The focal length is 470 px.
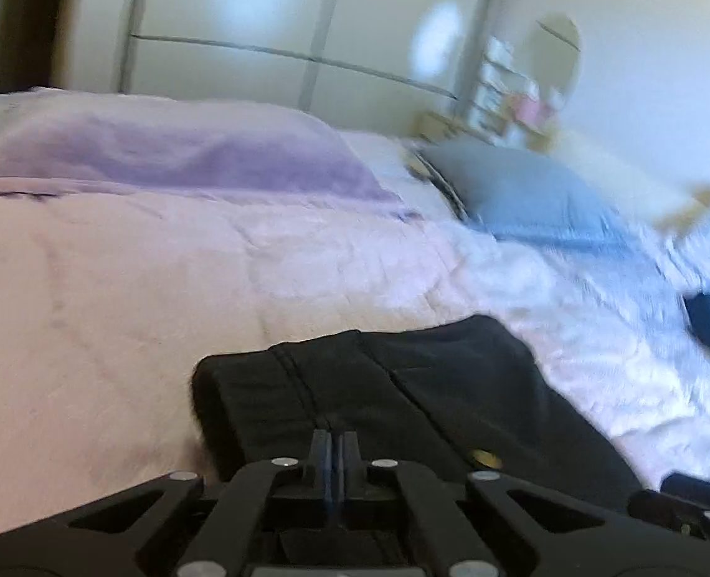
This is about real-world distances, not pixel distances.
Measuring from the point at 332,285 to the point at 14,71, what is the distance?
2.866m

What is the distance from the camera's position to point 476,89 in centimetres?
212.5

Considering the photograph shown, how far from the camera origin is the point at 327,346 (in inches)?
10.19

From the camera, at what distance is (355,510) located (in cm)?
8.8

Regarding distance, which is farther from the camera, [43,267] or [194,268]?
[194,268]

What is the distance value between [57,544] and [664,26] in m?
1.972

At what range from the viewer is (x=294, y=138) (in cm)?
73.3

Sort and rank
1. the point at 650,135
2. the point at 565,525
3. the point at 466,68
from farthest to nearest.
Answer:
1. the point at 466,68
2. the point at 650,135
3. the point at 565,525

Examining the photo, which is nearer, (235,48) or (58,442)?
(58,442)

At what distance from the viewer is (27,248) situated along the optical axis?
407 millimetres

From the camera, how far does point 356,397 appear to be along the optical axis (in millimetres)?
233

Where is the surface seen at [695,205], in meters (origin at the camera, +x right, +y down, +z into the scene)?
(0.964, -0.258, 1.053)

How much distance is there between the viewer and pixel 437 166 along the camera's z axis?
3.278 ft

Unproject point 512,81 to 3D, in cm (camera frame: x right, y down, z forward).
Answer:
(73.0, -97.4, 194.8)

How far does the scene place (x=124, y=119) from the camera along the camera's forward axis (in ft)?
1.974

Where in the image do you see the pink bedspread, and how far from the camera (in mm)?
[67,305], 351 mm

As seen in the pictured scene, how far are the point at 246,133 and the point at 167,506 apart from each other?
697 millimetres

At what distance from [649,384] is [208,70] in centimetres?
196.9
